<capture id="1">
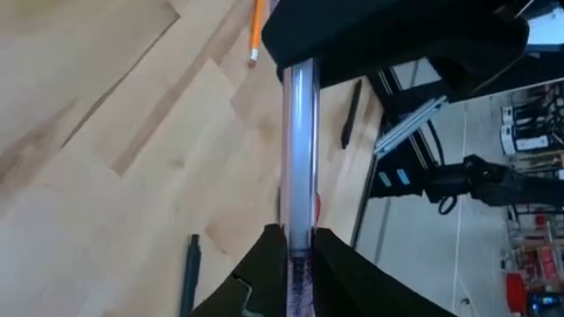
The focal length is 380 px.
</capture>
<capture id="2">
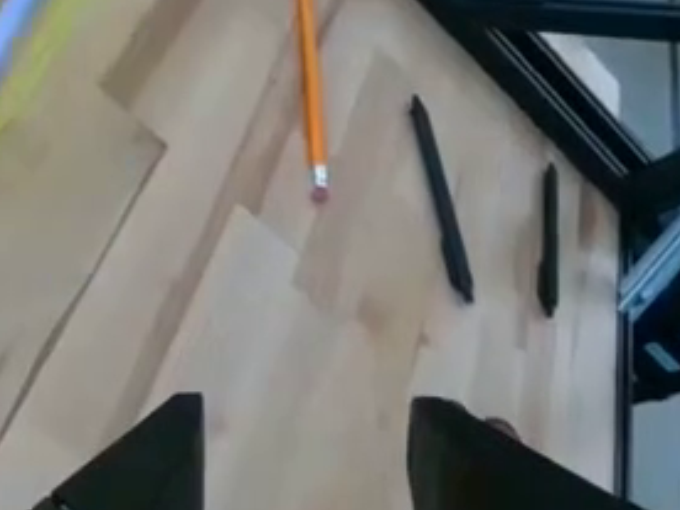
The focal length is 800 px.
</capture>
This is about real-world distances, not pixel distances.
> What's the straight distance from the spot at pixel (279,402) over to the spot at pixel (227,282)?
2.4 in
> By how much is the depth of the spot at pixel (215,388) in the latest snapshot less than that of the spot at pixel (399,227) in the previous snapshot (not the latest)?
97.3 in
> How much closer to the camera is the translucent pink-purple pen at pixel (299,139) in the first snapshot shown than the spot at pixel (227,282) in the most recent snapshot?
10.7 in
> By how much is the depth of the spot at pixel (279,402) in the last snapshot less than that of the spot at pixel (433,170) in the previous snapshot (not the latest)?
17.7 in
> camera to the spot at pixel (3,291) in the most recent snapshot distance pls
11.2 in
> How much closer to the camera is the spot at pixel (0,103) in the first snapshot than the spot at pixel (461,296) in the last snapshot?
11.0 in
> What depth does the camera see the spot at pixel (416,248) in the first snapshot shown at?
117.9 in
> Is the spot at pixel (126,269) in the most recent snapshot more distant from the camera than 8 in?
yes
